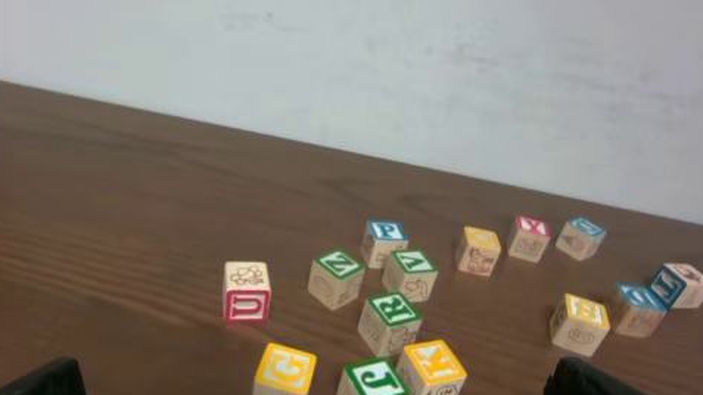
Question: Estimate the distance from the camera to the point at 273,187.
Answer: 20 inches

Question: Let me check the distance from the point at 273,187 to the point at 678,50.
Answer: 18 inches

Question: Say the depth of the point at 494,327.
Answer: 15 inches

